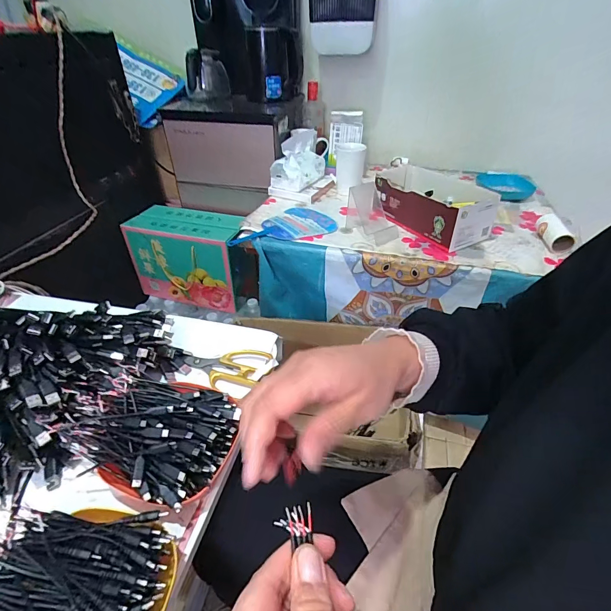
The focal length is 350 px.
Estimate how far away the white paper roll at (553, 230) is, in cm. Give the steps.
Opposite edges: (540, 216), (568, 251)
Physical size ~ 9.4 cm
Apparent size = sqrt((568 - 540)**2 + (251 - 216)**2) = 45 px
Distance = focal length * physical size / apparent size = 350 * 9.4 / 45 = 73.1 cm
